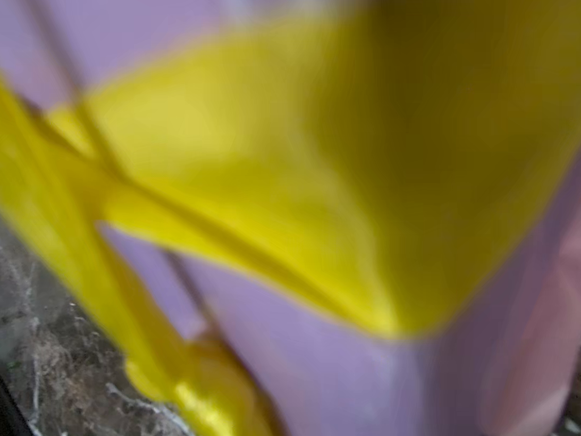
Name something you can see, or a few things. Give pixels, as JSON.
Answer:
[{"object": "yellow ribbon", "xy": [331, 161]}, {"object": "lilac box", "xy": [358, 410]}]

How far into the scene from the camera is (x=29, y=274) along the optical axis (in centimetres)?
30.4

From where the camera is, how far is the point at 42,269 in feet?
0.95

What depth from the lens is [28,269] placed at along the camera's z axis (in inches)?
12.07

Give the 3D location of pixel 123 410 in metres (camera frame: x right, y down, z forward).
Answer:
(-0.083, 0.093, 0.205)

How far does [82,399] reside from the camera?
0.23 metres

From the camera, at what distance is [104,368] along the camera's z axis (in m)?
0.22

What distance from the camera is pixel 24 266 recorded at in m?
0.31

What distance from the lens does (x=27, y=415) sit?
0.27 metres

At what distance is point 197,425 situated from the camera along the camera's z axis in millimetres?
116
